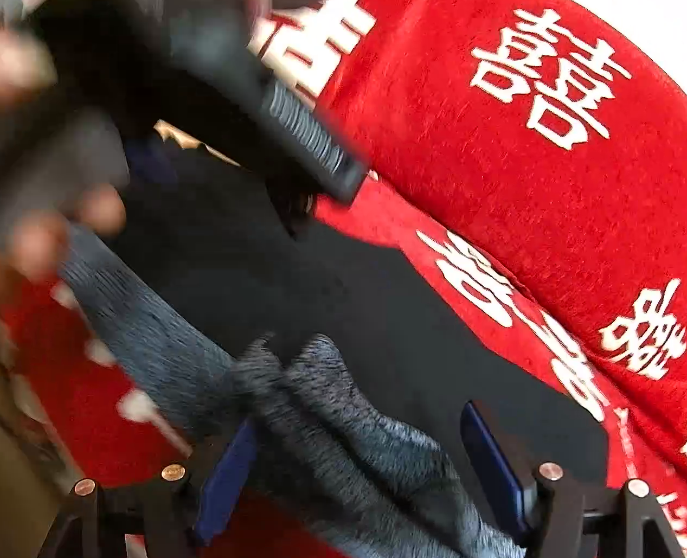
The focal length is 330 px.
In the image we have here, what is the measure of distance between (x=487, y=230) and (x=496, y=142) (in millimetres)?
139

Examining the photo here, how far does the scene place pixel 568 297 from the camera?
0.44 meters

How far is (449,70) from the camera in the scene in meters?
0.45

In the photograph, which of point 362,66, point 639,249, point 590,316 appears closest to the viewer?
point 639,249

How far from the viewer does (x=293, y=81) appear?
21.78 inches

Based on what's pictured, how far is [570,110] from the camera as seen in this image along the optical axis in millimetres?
373

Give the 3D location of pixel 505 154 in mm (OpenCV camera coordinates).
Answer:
(233, -191, 428)

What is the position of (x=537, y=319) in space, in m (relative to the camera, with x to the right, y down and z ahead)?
(0.294, 0.055, 0.442)

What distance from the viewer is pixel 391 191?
21.40 inches

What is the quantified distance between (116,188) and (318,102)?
0.56 m

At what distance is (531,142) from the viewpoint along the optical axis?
0.41 m

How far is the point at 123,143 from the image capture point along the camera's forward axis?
0.08 m

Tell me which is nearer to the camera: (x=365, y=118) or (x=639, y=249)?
(x=639, y=249)

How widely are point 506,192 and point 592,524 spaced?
1.550ft

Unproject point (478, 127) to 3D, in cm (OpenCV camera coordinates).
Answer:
(19.8, -23.6, 43.7)

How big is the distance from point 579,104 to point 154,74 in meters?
0.55

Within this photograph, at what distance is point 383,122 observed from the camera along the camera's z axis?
50.6 centimetres

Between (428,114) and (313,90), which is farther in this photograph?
(313,90)

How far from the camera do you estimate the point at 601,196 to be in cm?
37.4

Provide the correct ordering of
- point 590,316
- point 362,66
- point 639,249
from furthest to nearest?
point 362,66 → point 590,316 → point 639,249

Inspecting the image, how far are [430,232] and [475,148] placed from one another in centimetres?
15.0

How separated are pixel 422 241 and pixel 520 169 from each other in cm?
18.9

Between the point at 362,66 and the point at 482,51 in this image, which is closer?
the point at 482,51
